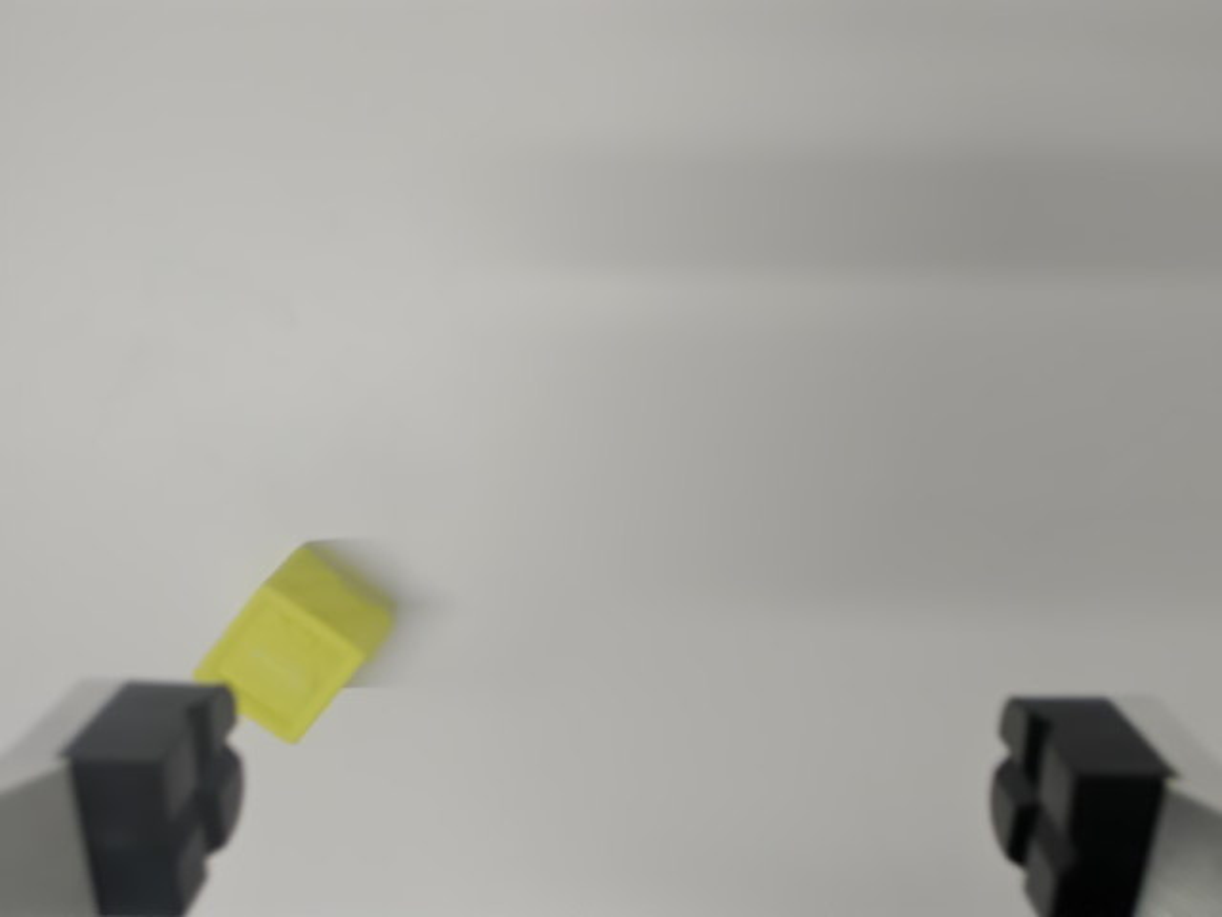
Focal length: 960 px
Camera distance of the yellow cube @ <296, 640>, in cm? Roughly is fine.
about 42 centimeters
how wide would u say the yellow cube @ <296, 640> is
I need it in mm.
about 55 millimeters
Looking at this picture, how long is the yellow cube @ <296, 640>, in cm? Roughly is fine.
about 8 centimeters
